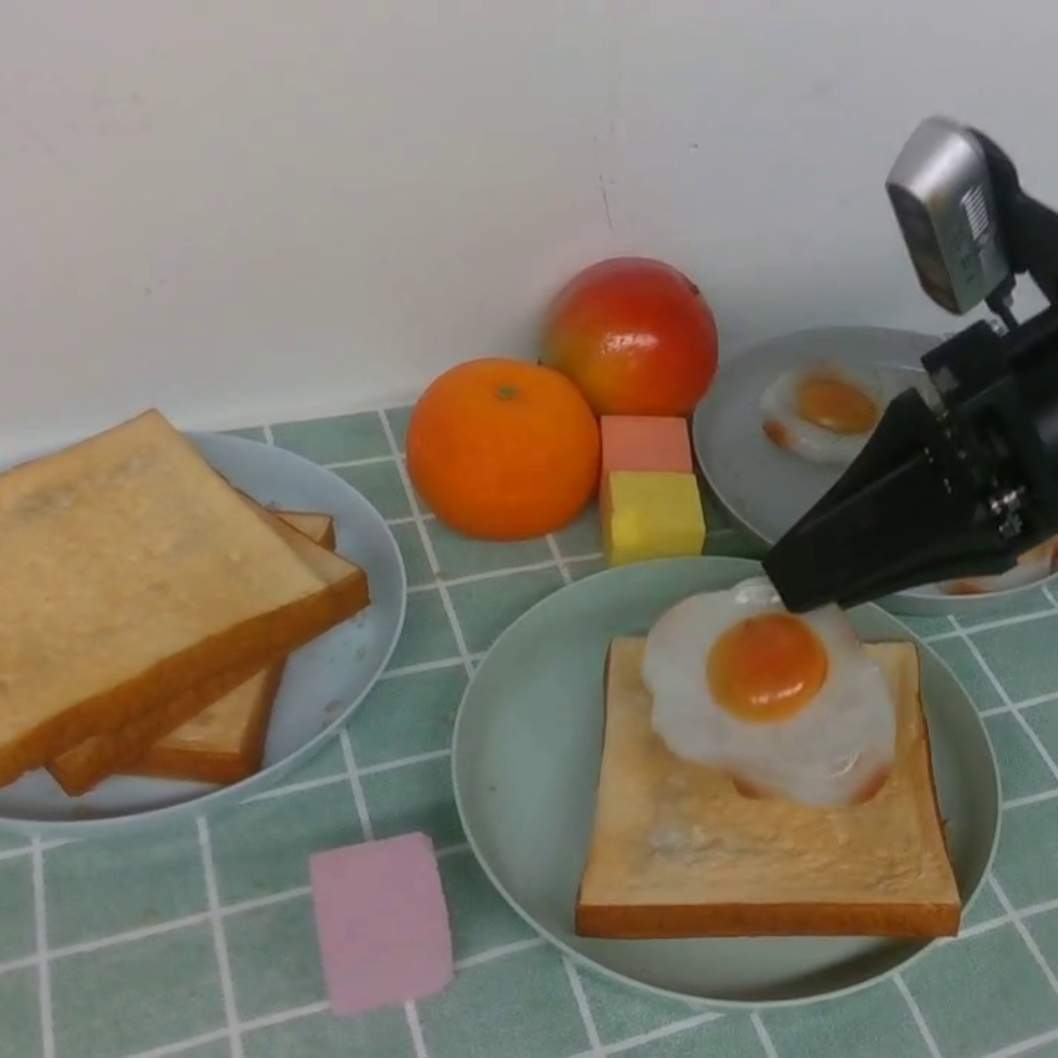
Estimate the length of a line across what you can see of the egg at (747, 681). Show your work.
Physical size ≈ 8.8 cm
Edges: (645, 644), (896, 736)
Size in pixels = √((896 - 645)² + (736 - 644)²) = 267 px
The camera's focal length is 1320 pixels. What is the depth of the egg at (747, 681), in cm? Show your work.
Distance = focal length × physical size / size in pixels = 1320 × 8.8 / 267 = 43.5 cm
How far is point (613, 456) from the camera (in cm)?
53.9
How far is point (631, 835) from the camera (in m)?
0.41
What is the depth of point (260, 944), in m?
0.41
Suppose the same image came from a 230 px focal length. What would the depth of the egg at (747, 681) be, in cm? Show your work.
Distance = focal length × physical size / size in pixels = 230 × 8.8 / 267 = 7.6 cm
